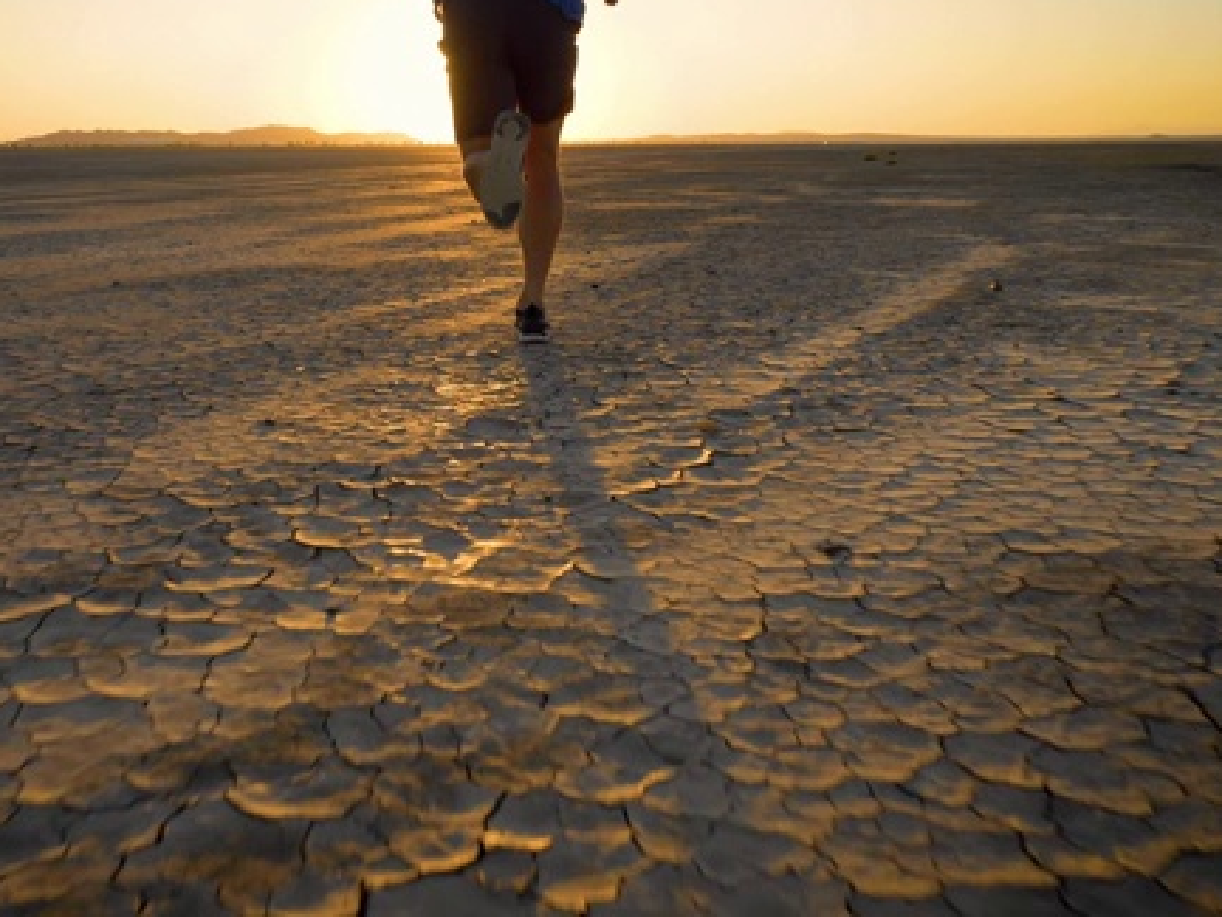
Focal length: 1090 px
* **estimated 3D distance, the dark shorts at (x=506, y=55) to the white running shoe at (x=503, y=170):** 1 ft
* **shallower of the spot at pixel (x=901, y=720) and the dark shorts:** The spot at pixel (x=901, y=720)
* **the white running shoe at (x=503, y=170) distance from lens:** 8 ft
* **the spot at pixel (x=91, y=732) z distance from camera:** 4 ft
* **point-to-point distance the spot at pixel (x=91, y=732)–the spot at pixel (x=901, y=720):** 3 ft
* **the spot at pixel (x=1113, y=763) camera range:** 4 ft
